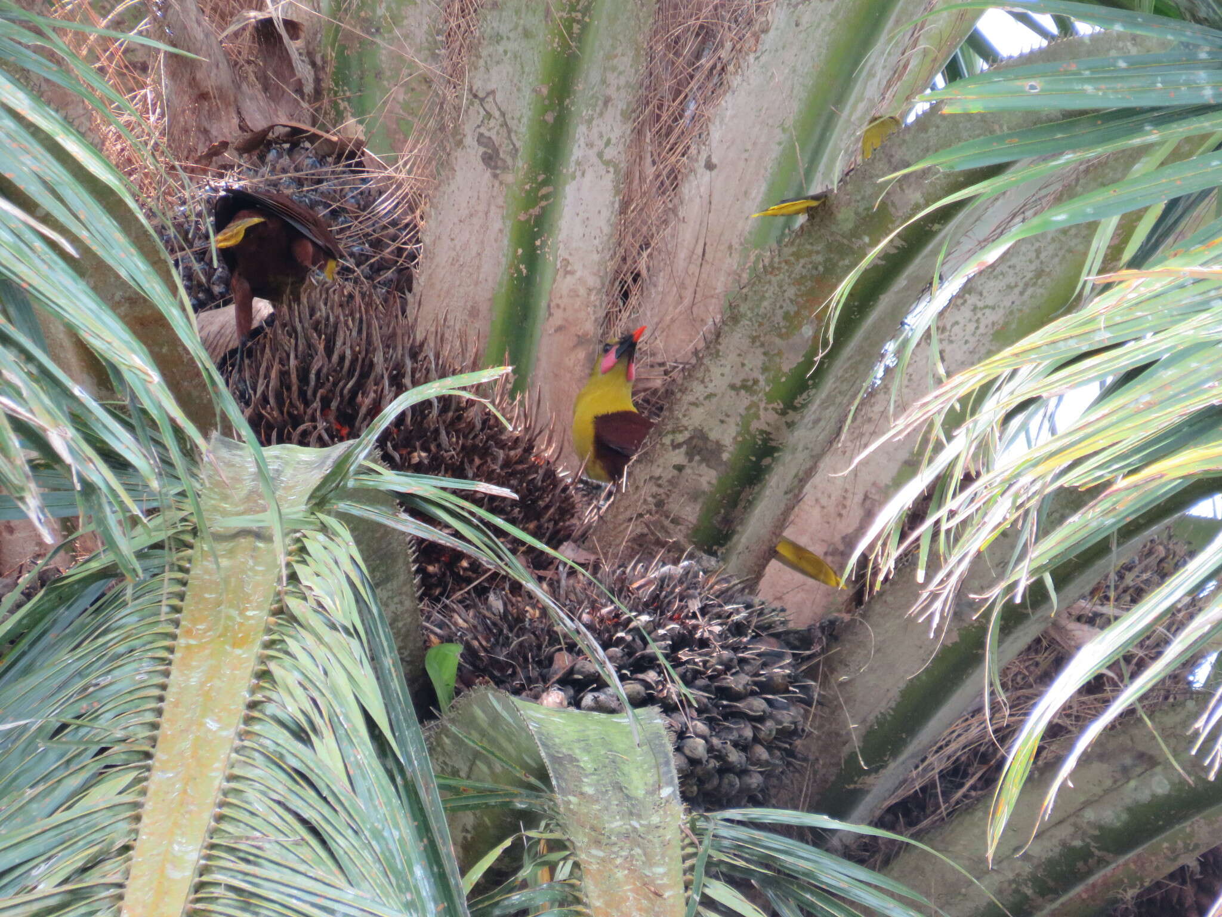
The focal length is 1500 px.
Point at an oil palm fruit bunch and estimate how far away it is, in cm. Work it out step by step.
Position in the image: (655, 664)
Edges: (428, 609), (805, 711)
Size in pixels = sqrt((805 - 428)**2 + (711 - 609)**2) = 391 px
True size ~ 45.0 cm
Depth = focal length * true size / size in pixels = 1500 * 45.0 / 391 = 172.6 cm
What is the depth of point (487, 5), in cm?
209.1
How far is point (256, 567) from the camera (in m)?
1.289
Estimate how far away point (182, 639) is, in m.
1.250
